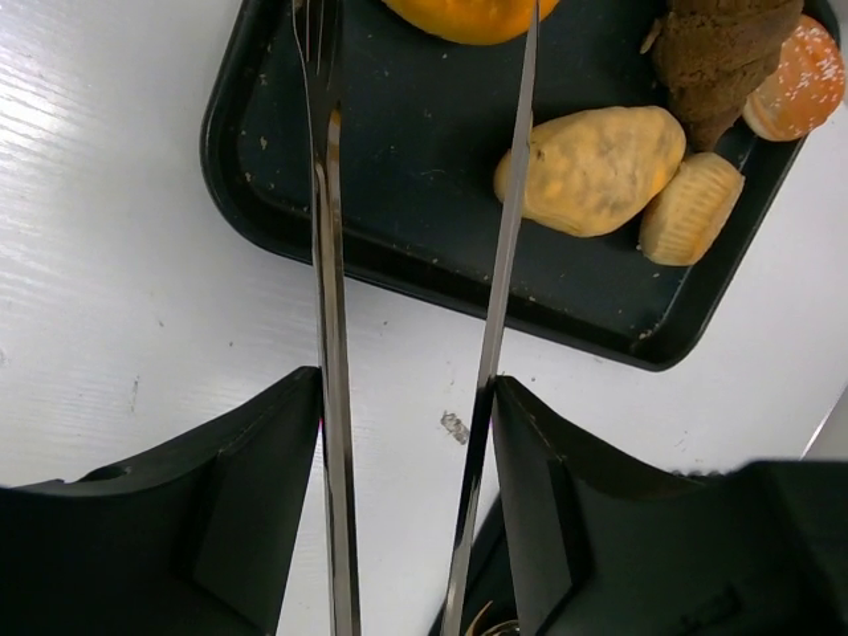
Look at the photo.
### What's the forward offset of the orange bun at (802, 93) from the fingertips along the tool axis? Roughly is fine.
Measured along the approach axis, the fingertips are short of the orange bun at (802, 93) by 0.20 m.

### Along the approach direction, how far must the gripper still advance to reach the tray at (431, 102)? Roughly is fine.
The along-axis distance from the fingertips to the tray at (431, 102) works out to 0.14 m.

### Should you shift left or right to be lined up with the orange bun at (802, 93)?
With the gripper as reference, the orange bun at (802, 93) sits to the right.

